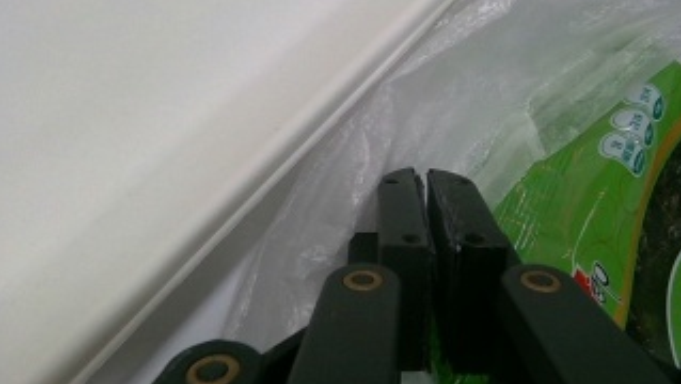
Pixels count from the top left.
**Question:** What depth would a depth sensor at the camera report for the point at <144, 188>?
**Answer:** 0.100 m.

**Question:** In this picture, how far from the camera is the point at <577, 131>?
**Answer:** 0.106 m.

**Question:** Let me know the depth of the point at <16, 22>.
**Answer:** 0.102 m.

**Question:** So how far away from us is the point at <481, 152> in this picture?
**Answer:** 0.105 m.

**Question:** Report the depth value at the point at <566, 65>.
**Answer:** 0.121 m.

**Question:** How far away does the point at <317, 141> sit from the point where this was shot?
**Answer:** 0.102 m.

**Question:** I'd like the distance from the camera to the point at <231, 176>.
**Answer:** 0.105 m.

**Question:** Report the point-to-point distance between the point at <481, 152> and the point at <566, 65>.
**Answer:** 0.041 m.

